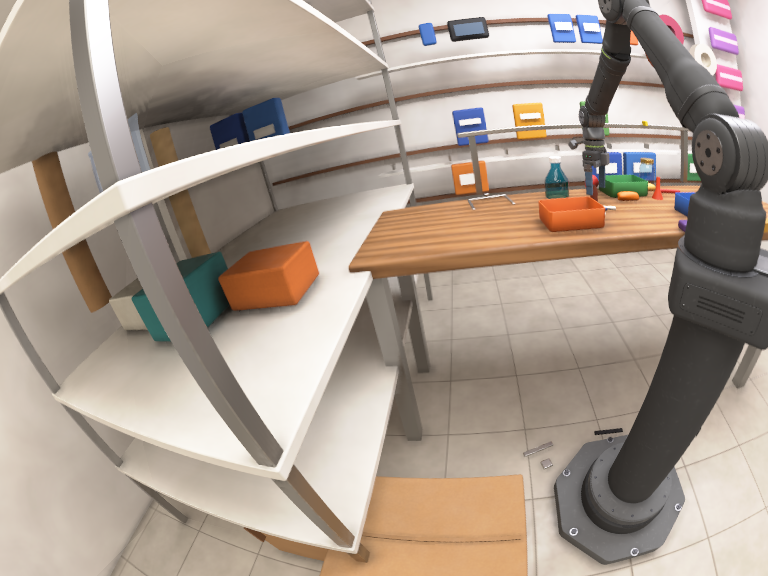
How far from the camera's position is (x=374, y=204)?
4.802 ft

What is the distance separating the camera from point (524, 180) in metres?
1.99

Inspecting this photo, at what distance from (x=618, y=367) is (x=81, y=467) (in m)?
2.29

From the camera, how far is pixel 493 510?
2.058 feet

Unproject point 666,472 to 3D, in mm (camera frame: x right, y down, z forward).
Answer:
(694, 453, 502)

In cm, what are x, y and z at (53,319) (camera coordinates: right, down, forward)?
(-120.9, 11.5, 76.3)

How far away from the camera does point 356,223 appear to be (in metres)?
1.24

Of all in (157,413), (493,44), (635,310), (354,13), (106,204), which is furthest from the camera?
(493,44)

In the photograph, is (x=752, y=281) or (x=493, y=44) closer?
(x=752, y=281)

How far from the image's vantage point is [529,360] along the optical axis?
1408 millimetres

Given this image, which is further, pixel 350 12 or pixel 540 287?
pixel 540 287

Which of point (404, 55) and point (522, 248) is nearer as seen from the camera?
point (522, 248)

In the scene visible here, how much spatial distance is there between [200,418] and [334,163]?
80.23 inches

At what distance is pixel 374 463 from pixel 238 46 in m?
1.08

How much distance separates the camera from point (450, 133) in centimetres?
194.1

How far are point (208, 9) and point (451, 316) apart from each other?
177.9cm

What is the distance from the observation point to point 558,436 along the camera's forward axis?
101.8 centimetres

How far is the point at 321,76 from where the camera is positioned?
129.3cm

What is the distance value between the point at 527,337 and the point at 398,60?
182.9 cm

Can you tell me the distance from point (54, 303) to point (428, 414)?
1558 mm

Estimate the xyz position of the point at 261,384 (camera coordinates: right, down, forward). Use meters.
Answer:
(-0.206, 0.162, 0.511)

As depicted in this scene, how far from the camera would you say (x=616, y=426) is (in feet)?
3.13

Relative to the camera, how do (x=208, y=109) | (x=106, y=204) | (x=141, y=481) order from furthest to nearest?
(x=208, y=109) > (x=141, y=481) > (x=106, y=204)
